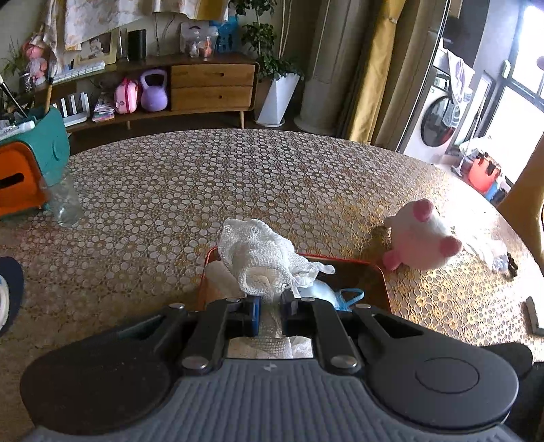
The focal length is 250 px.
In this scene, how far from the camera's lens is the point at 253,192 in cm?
41.2

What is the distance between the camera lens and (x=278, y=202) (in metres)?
0.405

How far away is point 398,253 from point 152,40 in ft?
6.024

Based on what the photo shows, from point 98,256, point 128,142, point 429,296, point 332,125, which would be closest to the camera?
point 98,256

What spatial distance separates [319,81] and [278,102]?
12.69 inches

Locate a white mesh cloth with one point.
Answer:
[261, 258]

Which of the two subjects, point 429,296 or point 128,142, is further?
point 128,142

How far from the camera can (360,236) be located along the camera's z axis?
0.378 metres

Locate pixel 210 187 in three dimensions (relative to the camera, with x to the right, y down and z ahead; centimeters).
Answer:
(-9.6, -6.4, 40.8)

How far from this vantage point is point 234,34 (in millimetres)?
1347

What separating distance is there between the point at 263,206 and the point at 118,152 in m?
0.334

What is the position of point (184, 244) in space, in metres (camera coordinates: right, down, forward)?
(-0.110, 0.024, 0.319)

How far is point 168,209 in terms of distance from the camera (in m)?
0.358

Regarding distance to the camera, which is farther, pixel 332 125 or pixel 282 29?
pixel 332 125

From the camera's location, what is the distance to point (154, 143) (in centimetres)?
48.2

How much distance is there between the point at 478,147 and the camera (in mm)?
1870

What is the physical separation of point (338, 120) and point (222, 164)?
1469mm

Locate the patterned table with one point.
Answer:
(204, 190)

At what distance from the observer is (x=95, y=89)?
47.20 inches
